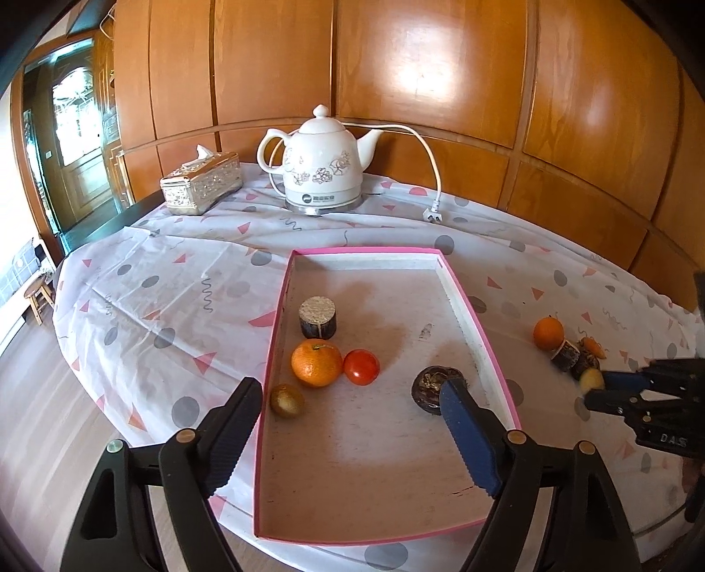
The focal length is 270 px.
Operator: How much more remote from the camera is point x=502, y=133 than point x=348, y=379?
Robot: Around 14.8 cm
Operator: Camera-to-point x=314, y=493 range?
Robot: Around 15.4 cm
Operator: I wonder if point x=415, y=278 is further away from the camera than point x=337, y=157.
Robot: No
